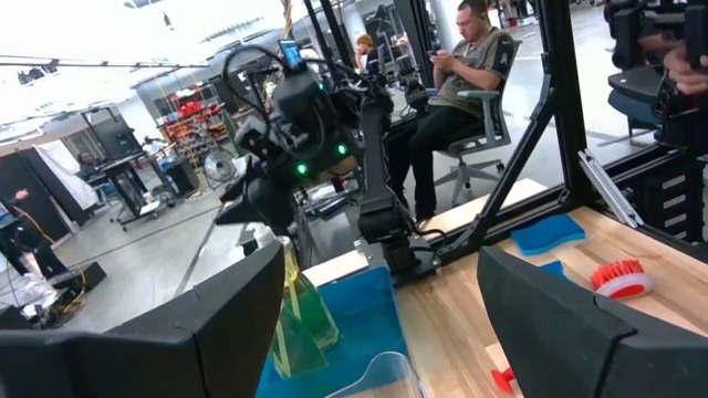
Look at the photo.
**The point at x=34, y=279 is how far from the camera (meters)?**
3.926

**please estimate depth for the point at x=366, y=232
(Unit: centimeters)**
63.5

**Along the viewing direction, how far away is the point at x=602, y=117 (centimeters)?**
278.2

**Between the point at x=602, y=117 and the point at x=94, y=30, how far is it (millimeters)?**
5805

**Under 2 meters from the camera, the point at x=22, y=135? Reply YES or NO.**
NO

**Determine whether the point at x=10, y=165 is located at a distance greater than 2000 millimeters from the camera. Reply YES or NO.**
YES

